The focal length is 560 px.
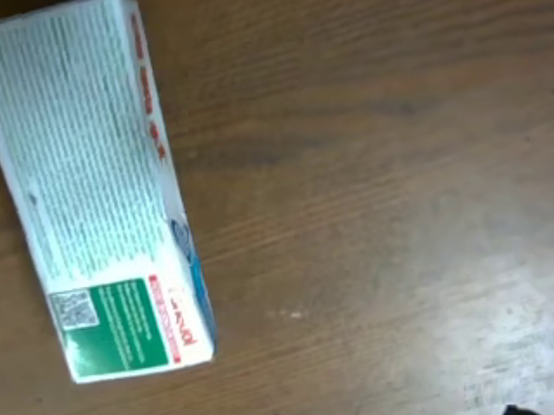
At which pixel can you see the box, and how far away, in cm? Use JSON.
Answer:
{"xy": [94, 185], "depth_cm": 16.7}

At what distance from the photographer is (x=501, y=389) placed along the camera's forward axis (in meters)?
0.237

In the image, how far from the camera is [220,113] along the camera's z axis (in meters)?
0.198

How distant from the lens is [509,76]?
0.209m

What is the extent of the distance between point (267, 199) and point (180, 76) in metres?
0.053

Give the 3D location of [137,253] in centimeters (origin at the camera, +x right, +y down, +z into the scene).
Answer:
(-4.4, 1.4, 17.3)

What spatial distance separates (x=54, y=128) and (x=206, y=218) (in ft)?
0.216

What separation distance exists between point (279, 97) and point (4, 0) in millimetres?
99

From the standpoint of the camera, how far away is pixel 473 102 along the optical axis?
20.9 cm

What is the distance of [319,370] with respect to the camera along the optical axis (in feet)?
0.740

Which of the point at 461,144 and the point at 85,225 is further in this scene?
the point at 461,144

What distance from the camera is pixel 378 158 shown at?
20.9cm

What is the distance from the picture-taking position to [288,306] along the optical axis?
21.8 centimetres

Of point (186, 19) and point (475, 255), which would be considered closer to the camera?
point (186, 19)

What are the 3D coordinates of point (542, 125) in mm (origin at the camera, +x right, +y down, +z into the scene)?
(90, -28, 214)

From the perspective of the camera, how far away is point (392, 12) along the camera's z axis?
0.651ft

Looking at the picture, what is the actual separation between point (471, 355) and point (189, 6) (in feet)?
0.555
